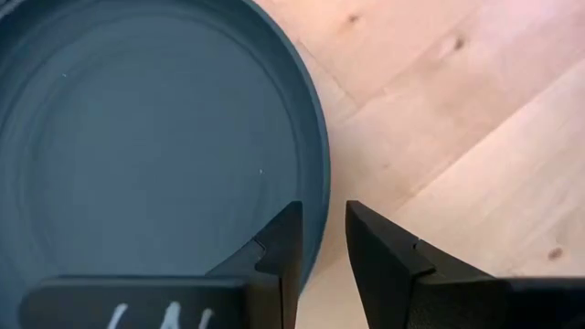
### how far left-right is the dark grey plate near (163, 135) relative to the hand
Left by 7.9cm

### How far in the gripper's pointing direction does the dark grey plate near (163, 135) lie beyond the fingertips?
5.4cm

